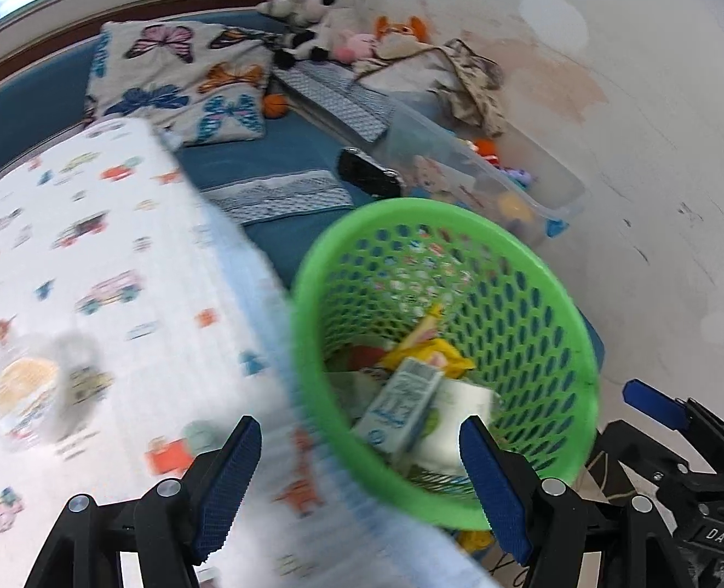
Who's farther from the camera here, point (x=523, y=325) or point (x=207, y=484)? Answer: point (x=523, y=325)
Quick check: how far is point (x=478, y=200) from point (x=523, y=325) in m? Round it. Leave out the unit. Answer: 0.35
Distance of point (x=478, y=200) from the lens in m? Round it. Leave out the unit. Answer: 0.61
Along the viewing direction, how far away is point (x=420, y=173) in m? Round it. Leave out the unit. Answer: 0.69
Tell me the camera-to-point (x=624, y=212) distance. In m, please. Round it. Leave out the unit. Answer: 0.60
